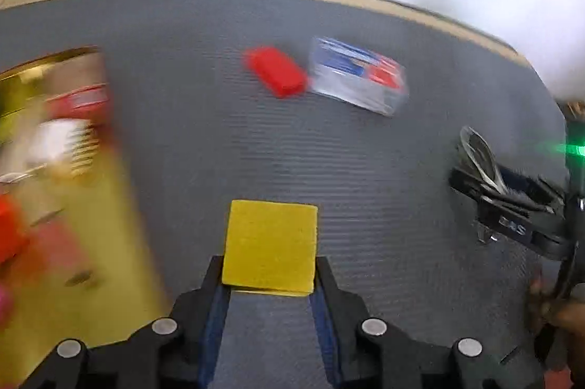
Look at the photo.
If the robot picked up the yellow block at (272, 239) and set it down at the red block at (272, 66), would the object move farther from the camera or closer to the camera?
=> farther
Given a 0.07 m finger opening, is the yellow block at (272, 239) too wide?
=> Nope
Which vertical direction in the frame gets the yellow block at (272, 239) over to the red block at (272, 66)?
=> up
